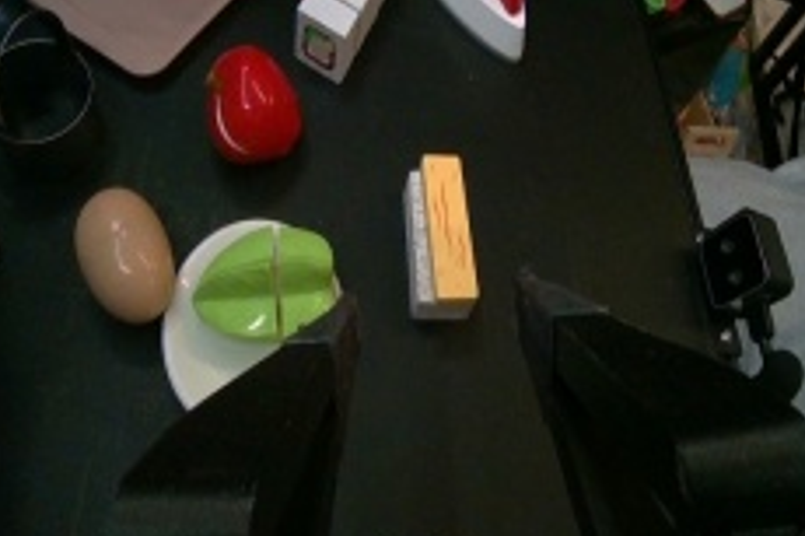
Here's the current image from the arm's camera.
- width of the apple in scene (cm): 6
